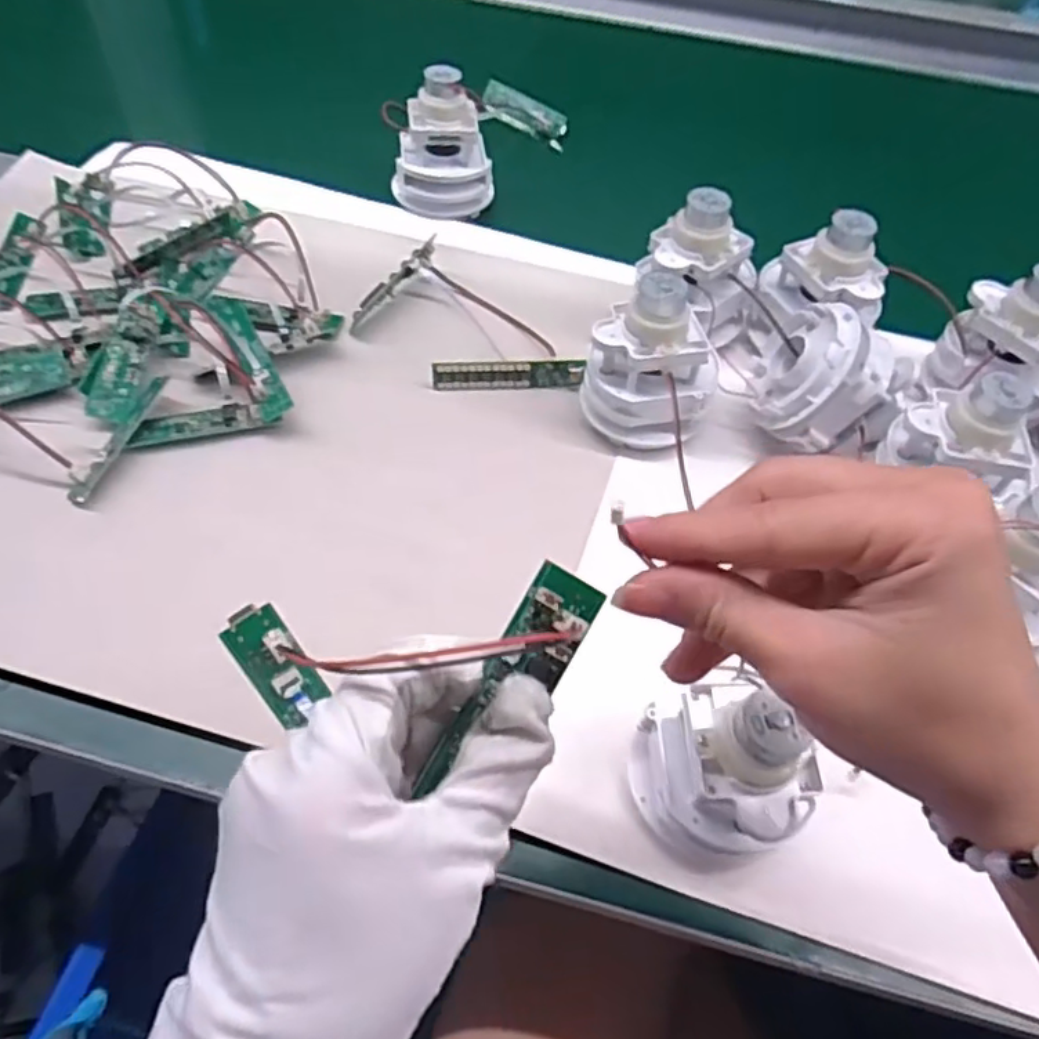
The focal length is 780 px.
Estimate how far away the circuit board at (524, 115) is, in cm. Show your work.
Edge pixels: (480, 94), (566, 134)
Physical size ≈ 7.7 cm
Size in pixels = √((566 − 480)² + (134 − 94)²) = 95 px
Depth = focal length × physical size ÷ size in pixels = 780 × 7.7 ÷ 95 = 63.2 cm
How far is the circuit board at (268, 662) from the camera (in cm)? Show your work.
Edge pixels: (230, 615), (306, 722)
Physical size ≈ 3.9 cm
Size in pixels = √((306 − 230)² + (722 − 615)²) = 131 px
Depth = focal length × physical size ÷ size in pixels = 780 × 3.9 ÷ 131 = 23.2 cm
